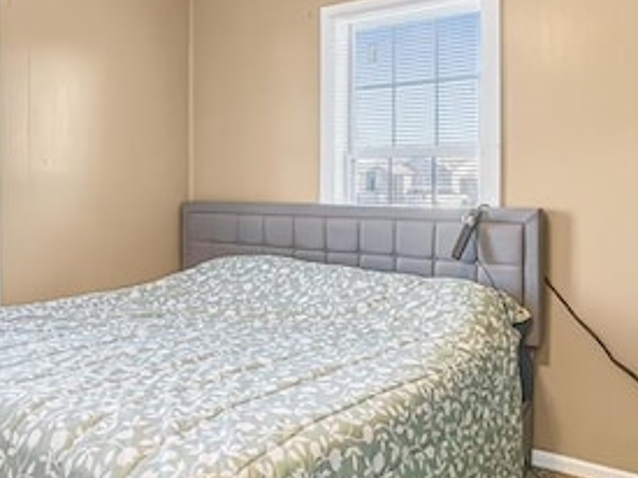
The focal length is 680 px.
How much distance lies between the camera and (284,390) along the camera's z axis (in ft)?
6.58

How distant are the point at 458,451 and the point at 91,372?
3.90 feet

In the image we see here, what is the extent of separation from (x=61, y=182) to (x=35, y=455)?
81.3 inches

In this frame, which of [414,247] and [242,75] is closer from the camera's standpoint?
[414,247]

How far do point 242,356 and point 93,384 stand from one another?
21.9 inches

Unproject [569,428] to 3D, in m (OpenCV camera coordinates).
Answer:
(1.04, 0.79, 3.21)

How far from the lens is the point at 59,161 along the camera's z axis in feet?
11.1

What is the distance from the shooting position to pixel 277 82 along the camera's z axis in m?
3.82

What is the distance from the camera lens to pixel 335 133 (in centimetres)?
366

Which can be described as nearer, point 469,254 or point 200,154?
point 469,254

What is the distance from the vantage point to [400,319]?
9.39 feet

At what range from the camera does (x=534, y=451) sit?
3287 mm

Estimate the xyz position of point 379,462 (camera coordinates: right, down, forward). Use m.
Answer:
(0.14, 0.58, 1.90)

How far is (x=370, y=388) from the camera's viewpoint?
208cm

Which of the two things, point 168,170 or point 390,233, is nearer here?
point 390,233

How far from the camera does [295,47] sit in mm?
3731

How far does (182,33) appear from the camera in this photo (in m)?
4.09

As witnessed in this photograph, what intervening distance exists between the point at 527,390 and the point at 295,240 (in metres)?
1.30

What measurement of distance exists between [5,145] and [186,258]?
1360mm

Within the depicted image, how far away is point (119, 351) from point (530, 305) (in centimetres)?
175

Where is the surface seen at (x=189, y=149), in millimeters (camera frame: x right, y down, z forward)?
(-832, -569, 4211)
